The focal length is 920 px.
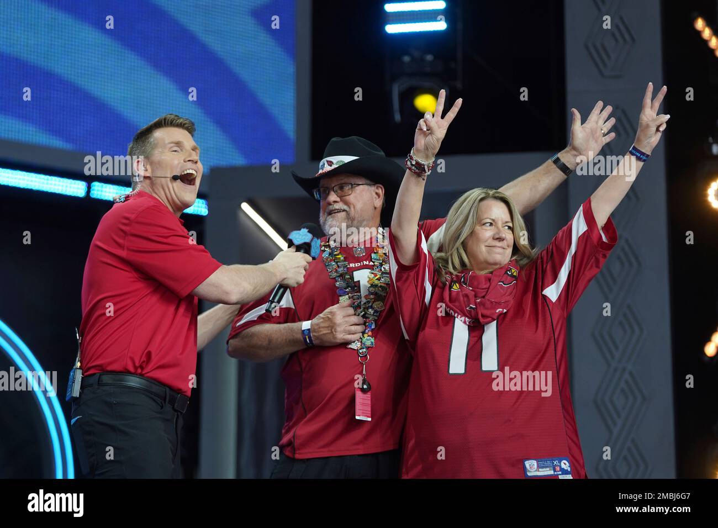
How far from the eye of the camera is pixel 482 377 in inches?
105

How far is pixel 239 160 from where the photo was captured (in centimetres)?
506

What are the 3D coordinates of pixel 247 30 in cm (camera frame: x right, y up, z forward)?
(-61, 127, 504)

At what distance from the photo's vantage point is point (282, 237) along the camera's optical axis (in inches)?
194

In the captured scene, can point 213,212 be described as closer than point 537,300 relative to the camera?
No

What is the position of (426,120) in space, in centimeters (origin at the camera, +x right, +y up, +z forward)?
(19, 41, 262)

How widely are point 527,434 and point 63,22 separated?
11.6 ft

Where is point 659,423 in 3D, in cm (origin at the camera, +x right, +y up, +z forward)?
(130, -69, 398)

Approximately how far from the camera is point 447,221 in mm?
2990

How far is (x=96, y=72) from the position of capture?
16.1 ft

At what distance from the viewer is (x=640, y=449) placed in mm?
3977

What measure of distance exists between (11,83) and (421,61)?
216cm

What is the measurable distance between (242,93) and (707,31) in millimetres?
2378

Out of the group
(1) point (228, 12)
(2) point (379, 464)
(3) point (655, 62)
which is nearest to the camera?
(2) point (379, 464)

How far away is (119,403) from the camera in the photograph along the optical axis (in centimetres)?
254

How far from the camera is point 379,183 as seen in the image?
336 cm

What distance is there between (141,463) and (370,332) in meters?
0.92

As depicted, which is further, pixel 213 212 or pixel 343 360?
pixel 213 212

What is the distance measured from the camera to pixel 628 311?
4082 mm

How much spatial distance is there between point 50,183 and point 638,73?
2.97m

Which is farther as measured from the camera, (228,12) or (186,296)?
(228,12)

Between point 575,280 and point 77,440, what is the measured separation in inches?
60.4
